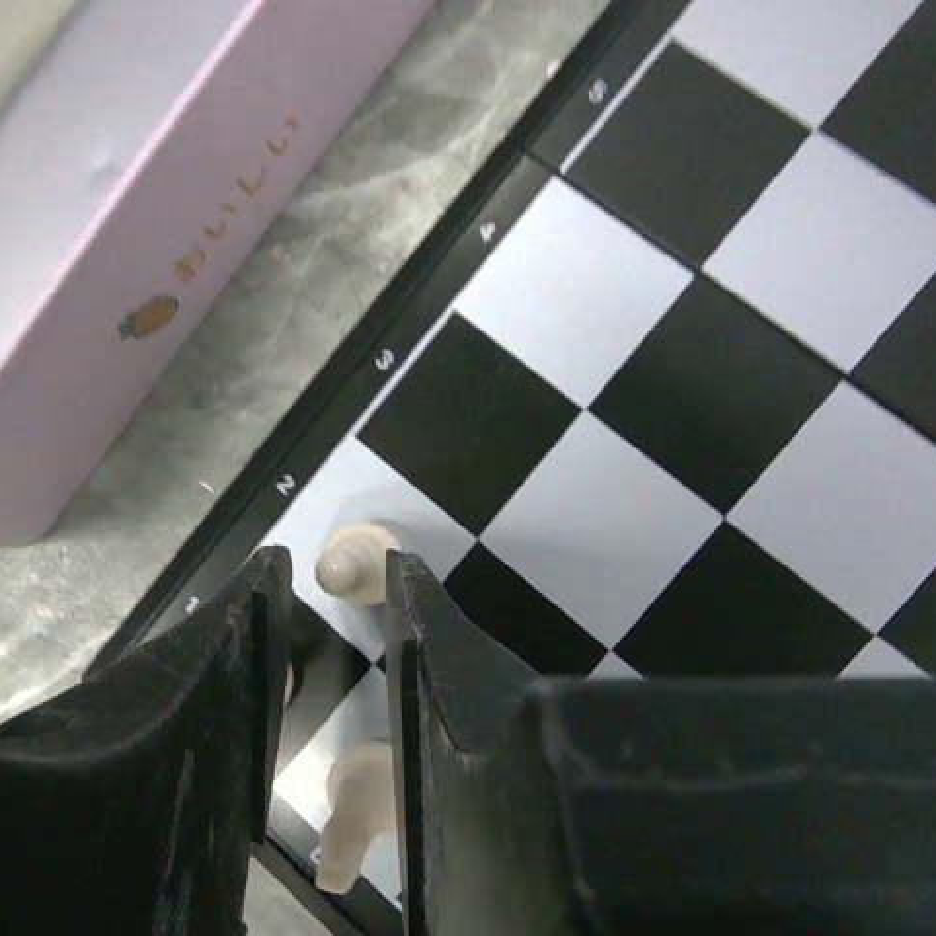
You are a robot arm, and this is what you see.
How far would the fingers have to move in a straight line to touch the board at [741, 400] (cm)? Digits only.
7.9

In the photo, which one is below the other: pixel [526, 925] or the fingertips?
pixel [526, 925]

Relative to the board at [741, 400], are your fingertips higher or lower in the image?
lower

